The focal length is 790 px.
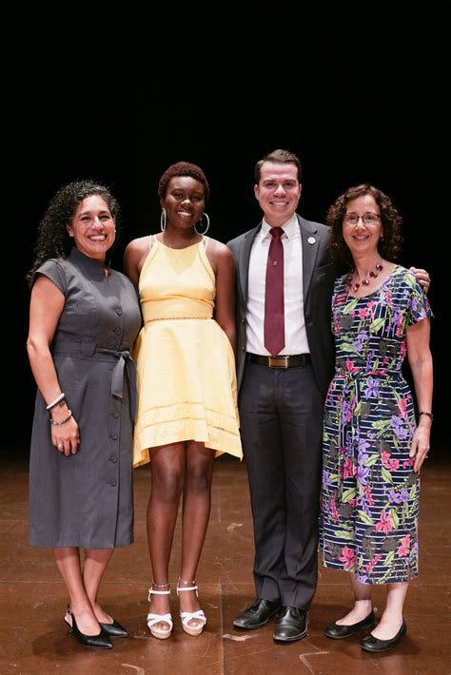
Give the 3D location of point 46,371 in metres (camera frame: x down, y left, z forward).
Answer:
(0.11, 0.58, 2.53)

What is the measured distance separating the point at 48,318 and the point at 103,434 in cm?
42

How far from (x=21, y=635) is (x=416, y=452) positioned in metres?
1.47

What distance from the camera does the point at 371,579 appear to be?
253 centimetres

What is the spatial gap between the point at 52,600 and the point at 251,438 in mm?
1028

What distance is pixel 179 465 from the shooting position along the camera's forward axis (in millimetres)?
2713

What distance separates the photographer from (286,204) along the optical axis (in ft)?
9.25

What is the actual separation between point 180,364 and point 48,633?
3.39ft

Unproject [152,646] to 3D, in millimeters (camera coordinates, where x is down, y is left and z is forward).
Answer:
(1019, 240, 2584)

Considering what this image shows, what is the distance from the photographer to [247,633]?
8.87 ft

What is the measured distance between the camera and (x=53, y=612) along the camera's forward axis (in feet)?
9.53

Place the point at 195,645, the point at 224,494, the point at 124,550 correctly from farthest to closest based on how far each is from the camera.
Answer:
1. the point at 224,494
2. the point at 124,550
3. the point at 195,645

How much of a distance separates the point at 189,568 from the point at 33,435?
71cm

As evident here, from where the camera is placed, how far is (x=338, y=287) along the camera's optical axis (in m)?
2.74

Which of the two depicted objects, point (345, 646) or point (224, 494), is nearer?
point (345, 646)

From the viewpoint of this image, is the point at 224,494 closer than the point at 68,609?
No

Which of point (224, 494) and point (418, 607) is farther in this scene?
point (224, 494)

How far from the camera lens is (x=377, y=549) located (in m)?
2.53

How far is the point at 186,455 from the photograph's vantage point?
9.09ft

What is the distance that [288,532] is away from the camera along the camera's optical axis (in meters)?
2.83

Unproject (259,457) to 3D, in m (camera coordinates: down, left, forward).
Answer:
(0.43, -0.12, 2.82)

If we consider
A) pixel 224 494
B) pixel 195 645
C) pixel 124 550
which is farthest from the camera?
pixel 224 494

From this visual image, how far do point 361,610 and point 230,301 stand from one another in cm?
118
